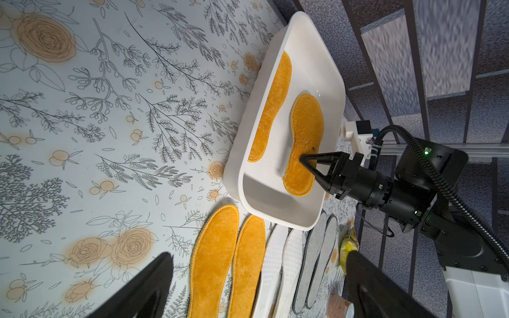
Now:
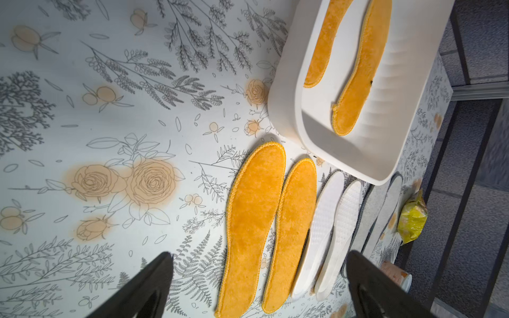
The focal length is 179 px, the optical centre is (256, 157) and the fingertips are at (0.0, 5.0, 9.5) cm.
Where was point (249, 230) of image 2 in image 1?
[209, 277]
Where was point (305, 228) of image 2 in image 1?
[257, 271]
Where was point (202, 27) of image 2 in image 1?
[179, 134]
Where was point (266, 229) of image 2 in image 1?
[224, 275]
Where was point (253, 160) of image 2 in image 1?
[213, 220]
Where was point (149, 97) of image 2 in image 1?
[137, 184]
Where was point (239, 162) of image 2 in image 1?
[202, 222]
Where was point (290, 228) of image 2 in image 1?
[244, 272]
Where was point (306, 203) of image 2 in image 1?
[257, 249]
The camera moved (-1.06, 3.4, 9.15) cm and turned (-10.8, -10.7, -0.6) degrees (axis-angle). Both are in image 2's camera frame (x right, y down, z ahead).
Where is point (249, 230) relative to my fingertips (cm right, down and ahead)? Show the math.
Same point in image 1: (209, 277)
Lens distortion: small
Without the rotation = (209, 277) rotated by (10.8, 10.7, 0.6) degrees = (245, 230)
Parallax in x = 245 - 249 = -4 px, too small to triangulate
Depth ≈ 23.3 cm
Right of the camera ≈ -1.0 cm
Down from the camera ≈ 8.8 cm
Offset = (right, down, depth) - fingertips = (-1.0, 8.8, 23.3) - (0.0, 5.0, 9.5) = (-1.0, 3.8, 13.8) cm
Is that point where the fingertips would close? no
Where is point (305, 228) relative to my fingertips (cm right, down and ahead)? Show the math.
Same point in image 1: (257, 271)
Lens distortion: small
Without the rotation = (257, 271) rotated by (10.8, 10.7, 0.6) degrees = (288, 230)
Parallax in x = 288 - 305 = -17 px
Pixels from centre = 288 - 256 = 32 px
Depth = (focal length × move right - pixels from centre × move ahead) / parallax = (179 × (-1.06) - 32 × 9.15) / (-17) = (-189.74 - 292.8) / (-17) = -482.54 / (-17) = 28.4 cm
Right of the camera ≈ 7.6 cm
Down from the camera ≈ 10.4 cm
Offset = (right, down, depth) - fingertips = (7.6, 10.4, 28.4) - (0.0, 5.0, 9.5) = (7.6, 5.4, 18.9) cm
Is that point where the fingertips would close? no
